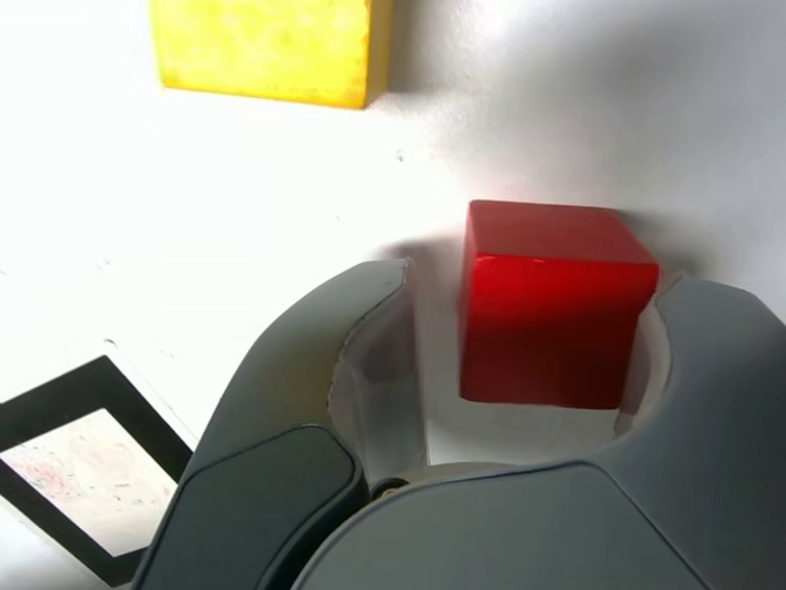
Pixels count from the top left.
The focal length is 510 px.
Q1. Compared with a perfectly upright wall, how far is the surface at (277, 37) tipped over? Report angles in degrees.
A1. 88 degrees

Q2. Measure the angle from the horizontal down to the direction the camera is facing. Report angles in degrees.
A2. 63 degrees

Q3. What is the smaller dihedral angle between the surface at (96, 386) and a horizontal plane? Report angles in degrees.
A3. 0 degrees

